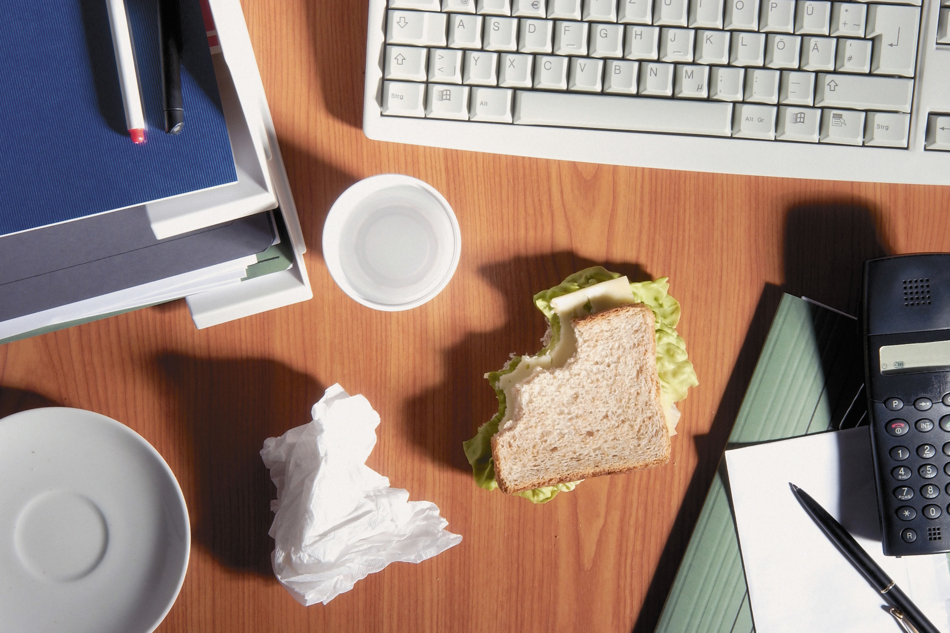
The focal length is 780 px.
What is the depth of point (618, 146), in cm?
41.2
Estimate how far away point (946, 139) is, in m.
0.405
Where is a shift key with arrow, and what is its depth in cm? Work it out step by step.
Location: (864, 92)
Edge pixels: (815, 89), (912, 95)
Size in the image = sqrt((912 - 815)^2 + (95 - 89)^2) = 97 px
Physical size ≈ 5.0 cm
Depth = focal length * physical size / size in the image = 780 * 5.0 / 97 = 40.2 cm
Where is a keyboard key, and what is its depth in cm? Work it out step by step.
Location: (623, 112)
Edge pixels: (515, 106), (729, 120)
Size in the image = sqrt((729 - 515)^2 + (120 - 106)^2) = 214 px
Physical size ≈ 11.2 cm
Depth = focal length * physical size / size in the image = 780 * 11.2 / 214 = 40.8 cm
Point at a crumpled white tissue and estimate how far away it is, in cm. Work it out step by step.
Location: (342, 504)
Edge pixels: (313, 405), (361, 578)
Size in the image = sqrt((361 - 313)^2 + (578 - 405)^2) = 180 px
Physical size ≈ 10.1 cm
Depth = focal length * physical size / size in the image = 780 * 10.1 / 180 = 43.8 cm
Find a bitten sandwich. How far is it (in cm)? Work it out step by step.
Location: (586, 389)
Edge pixels: (505, 492), (668, 285)
Size in the image = sqrt((668 - 505)^2 + (492 - 285)^2) = 263 px
Physical size ≈ 15.2 cm
Depth = focal length * physical size / size in the image = 780 * 15.2 / 263 = 45.1 cm
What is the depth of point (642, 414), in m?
0.447
